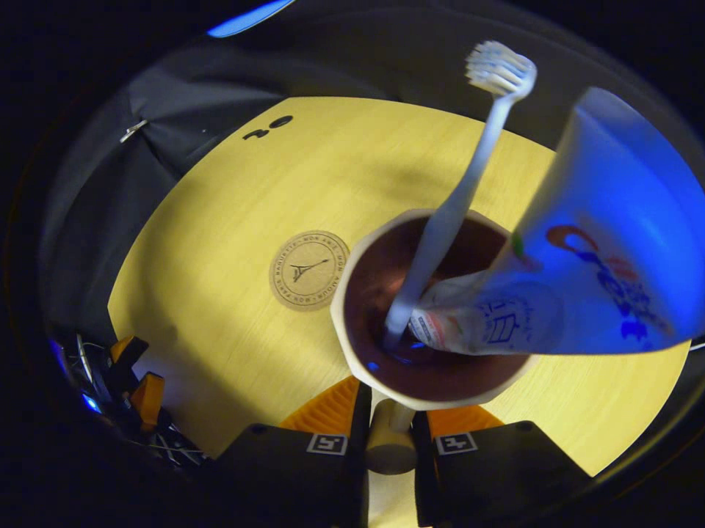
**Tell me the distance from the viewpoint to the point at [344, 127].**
13.4 inches

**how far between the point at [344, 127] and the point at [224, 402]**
19.0 inches

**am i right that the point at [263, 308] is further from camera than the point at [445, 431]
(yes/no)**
yes

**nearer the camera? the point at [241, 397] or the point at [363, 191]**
the point at [241, 397]

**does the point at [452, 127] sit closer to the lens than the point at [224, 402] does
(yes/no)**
no

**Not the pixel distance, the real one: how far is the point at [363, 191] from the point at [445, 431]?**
10.4 inches

